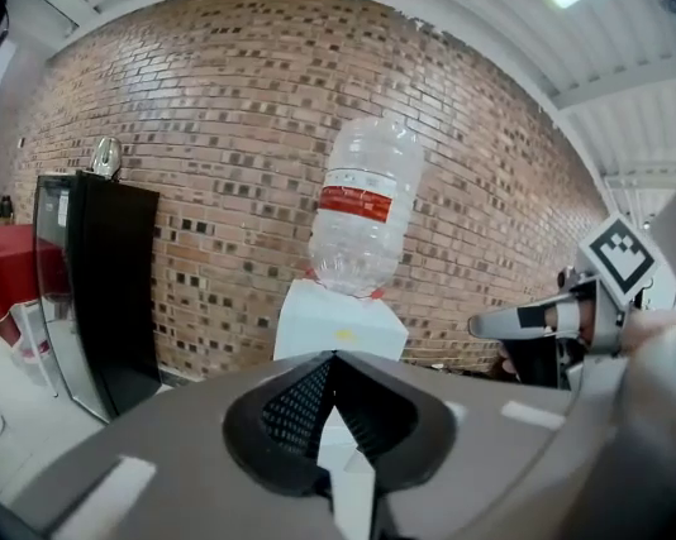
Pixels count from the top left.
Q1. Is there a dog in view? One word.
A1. No

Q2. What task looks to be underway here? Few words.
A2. Handheld gripper manipulation near a water dispenser

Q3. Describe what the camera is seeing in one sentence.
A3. A gripper view of a big clear plastic bottle upside down on a white box-shaped base, with a brick wall behind it, a black glass-fronted cabinet on the left and another handheld gripper on the right.

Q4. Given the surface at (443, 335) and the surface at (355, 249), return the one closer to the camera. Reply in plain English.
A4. The surface at (355, 249), by the look of it.

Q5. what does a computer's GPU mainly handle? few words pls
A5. Graphics and parallel computation

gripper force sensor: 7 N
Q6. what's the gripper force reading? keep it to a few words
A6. 7 N

